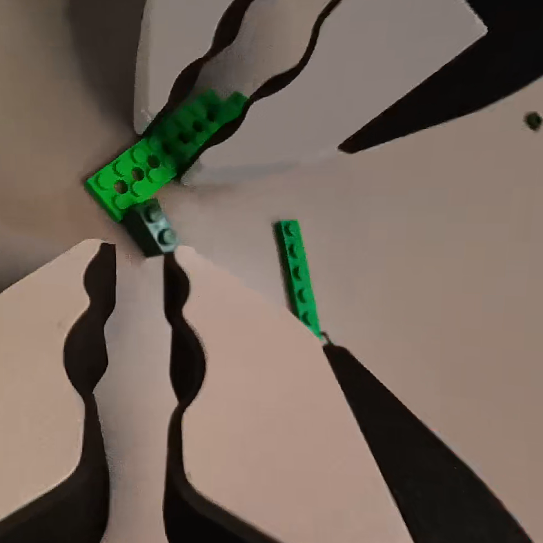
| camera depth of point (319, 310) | 0.21 m |
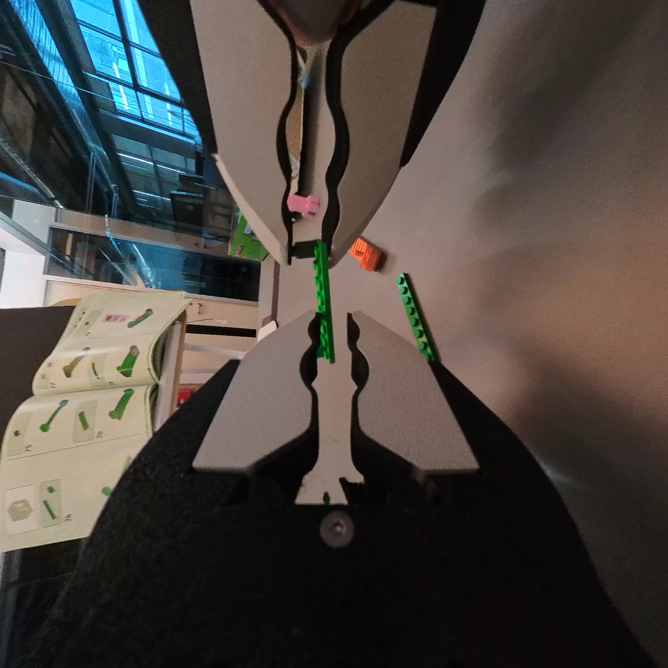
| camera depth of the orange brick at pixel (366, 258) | 0.21 m |
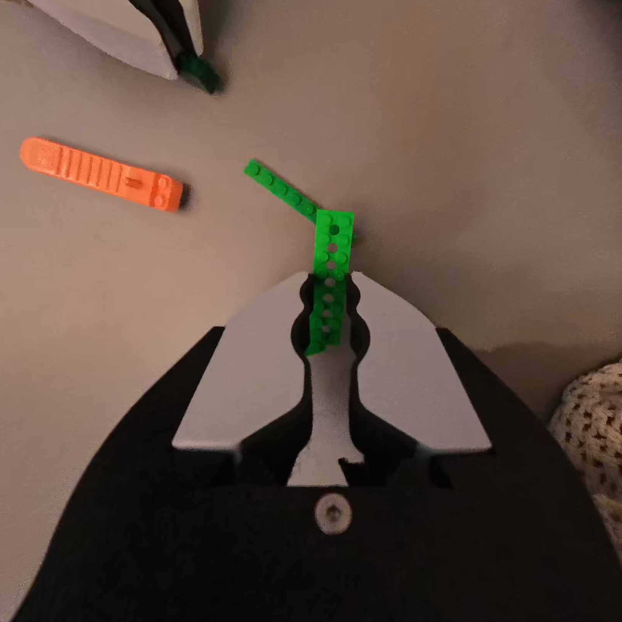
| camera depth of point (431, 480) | 0.06 m |
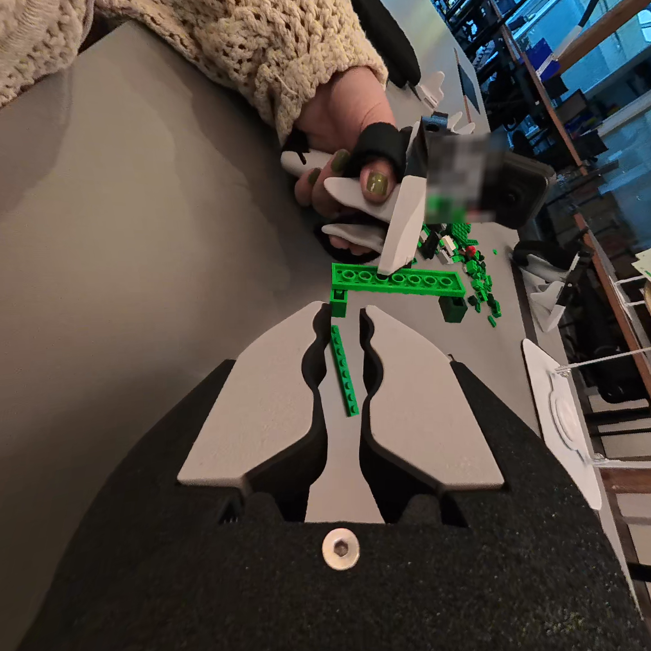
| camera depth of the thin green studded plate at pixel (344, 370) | 0.22 m |
